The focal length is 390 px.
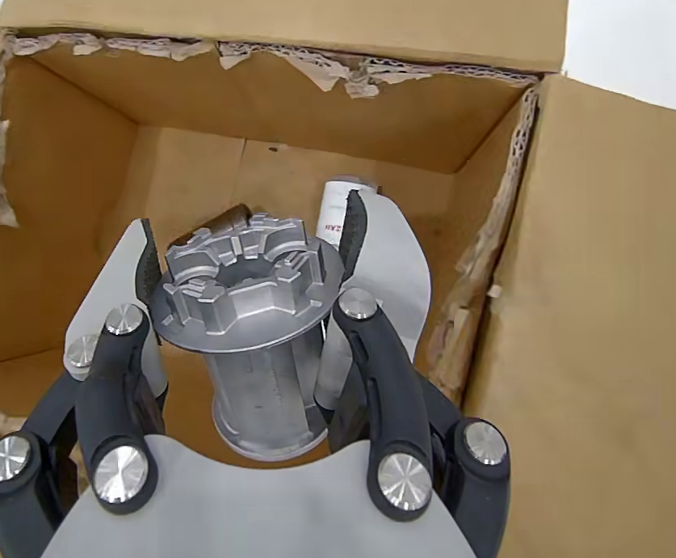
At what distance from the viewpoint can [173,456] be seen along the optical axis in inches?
2.57

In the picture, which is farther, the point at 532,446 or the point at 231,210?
the point at 231,210

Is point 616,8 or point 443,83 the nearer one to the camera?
point 443,83

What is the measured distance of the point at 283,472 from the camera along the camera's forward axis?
66mm

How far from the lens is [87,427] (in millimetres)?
67

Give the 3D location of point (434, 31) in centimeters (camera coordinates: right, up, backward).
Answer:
(4.0, 10.1, -15.4)

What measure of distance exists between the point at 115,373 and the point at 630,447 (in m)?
0.181

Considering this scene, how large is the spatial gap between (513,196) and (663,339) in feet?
0.252

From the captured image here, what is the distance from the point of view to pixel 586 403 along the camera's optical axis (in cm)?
16.1

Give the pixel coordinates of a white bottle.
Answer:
[339,200]

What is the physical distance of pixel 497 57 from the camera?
151mm

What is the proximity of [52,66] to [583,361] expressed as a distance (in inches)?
12.92

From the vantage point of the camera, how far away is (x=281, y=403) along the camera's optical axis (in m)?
0.115

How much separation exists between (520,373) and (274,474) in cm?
12.1

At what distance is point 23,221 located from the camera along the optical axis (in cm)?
23.2

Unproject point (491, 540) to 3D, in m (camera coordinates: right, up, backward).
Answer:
(0.025, -0.043, -0.074)

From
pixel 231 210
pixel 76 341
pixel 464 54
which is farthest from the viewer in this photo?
pixel 231 210

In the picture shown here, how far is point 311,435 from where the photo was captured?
12.5cm
